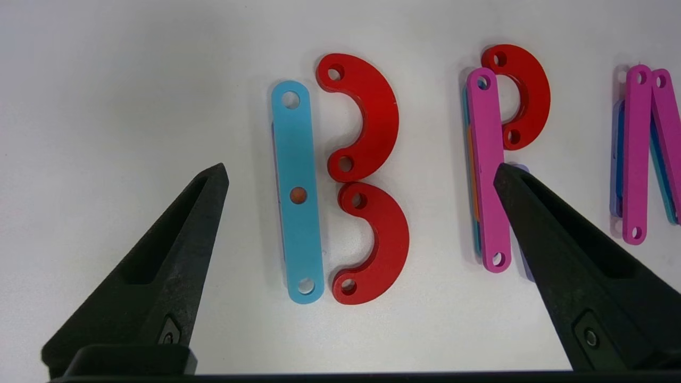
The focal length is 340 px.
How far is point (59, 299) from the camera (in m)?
0.167
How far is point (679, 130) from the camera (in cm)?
25.8
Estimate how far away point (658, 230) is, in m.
0.274
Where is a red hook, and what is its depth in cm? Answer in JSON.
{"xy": [509, 60], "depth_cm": 22.0}
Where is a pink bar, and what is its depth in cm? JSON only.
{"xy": [483, 97], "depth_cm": 21.1}
